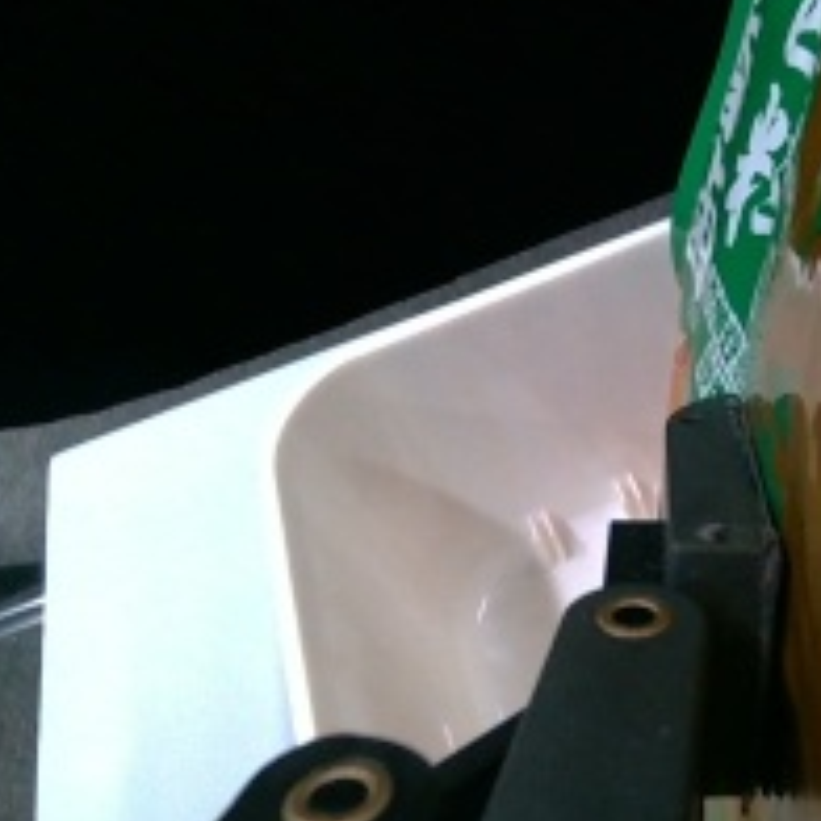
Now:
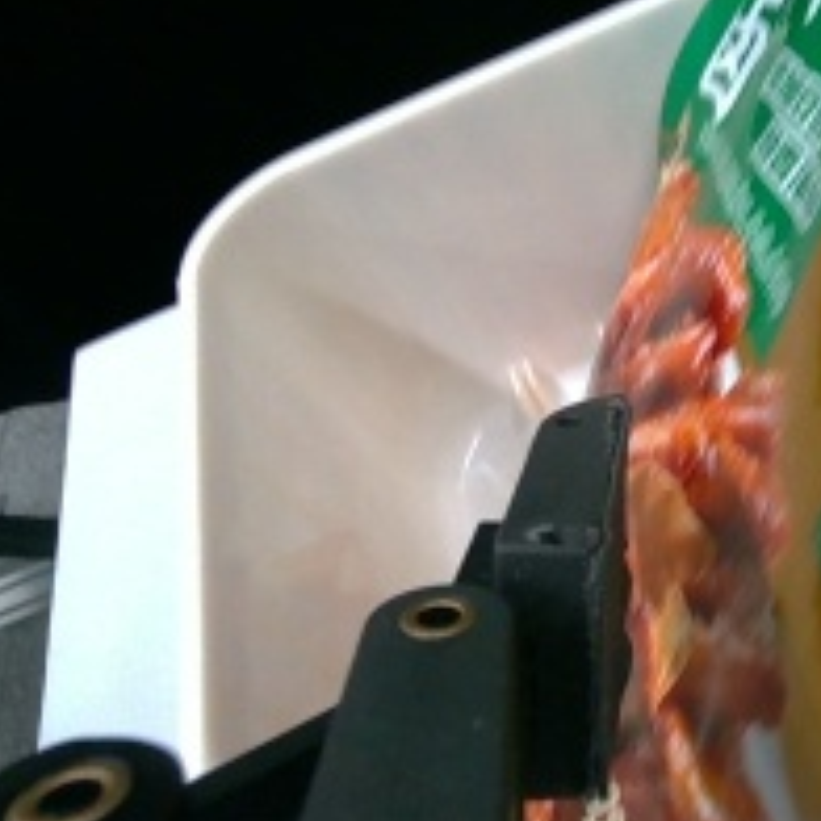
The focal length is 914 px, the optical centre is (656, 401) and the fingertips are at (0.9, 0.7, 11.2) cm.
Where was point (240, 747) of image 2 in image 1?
out of view
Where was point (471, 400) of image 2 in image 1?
[489, 544]
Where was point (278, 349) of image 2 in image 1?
[331, 521]
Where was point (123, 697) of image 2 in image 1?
out of view
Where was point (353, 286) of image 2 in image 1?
[397, 453]
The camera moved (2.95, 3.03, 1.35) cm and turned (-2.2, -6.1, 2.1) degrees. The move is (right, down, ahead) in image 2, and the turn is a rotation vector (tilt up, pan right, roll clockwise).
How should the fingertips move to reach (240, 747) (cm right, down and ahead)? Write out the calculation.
Match in image 1: out of view, so can't triangulate
Depth ≈ 11.9 cm
Right of the camera = (x − centre x) × depth / focal length = (240 − 656) × 11.9 / 914 = -5.4 cm
Down from the camera = (y − centre y) × depth / focal length = (747 − 401) × 11.9 / 914 = 4.5 cm
From the fingertips = (right, down, depth) − fingertips = (-5.4, 4.5, 11.9) − (0.9, 0.7, 11.2) = (-6.3, 3.8, 0.7) cm
Would closing now pinch that exact spot? no
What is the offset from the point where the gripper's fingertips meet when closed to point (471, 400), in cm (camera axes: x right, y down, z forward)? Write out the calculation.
Match in image 1: (489, 544)
Lens distortion: small
Without the rotation = (489, 544) rotated by (2.2, 6.1, -2.1) degrees = (593, 511)
Disparity in x = 593 − 471 = 122 px
Pixels from centre = 593 − 656 = -63 px
Depth = (focal length × move right − pixels from centre × move ahead) / disparity = (914 × 2.95 − (-63) × 1.35) / 122 = (2696.3 − (-85.05)) / 122 = 2781.35 / 122 = 22.8 cm
Right of the camera = (x − centre x) × depth / focal length = (471 − 656) × 22.8 / 914 = -4.6 cm
Down from the camera = (y − centre y) × depth / focal length = (400 − 401) × 22.8 / 914 = 0.0 cm
From the fingertips = (right, down, depth) − fingertips = (-4.6, 0.0, 22.8) − (0.9, 0.7, 11.2) = (-5.5, -0.7, 11.6) cm
Would closing now pinch that exact spot? no
